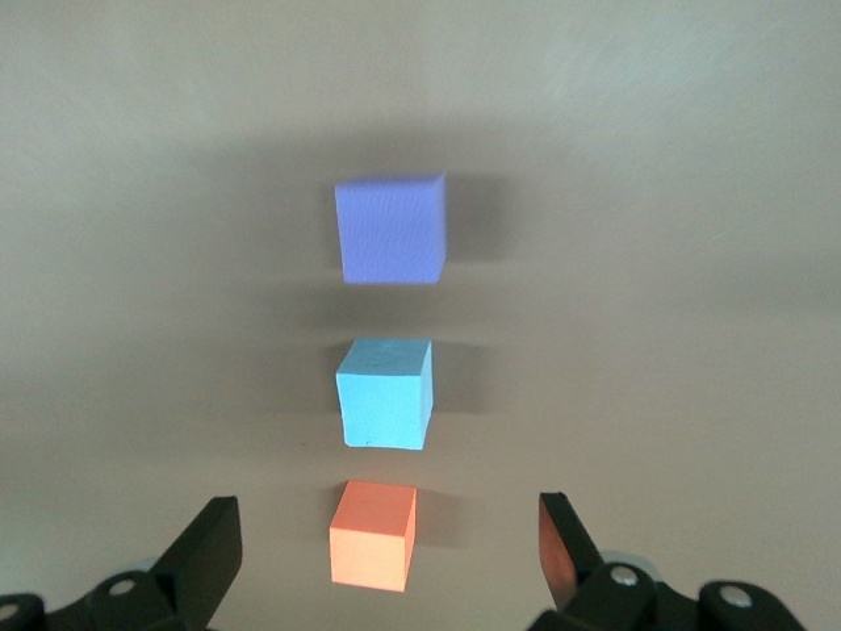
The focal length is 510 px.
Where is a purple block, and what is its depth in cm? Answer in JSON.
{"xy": [390, 232], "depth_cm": 29.9}
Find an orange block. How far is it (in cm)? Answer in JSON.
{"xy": [375, 535], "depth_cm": 39.9}
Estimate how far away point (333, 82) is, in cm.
33.0
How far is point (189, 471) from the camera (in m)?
0.48
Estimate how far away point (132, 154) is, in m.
0.37
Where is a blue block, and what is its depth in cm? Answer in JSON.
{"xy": [383, 392], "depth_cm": 34.5}
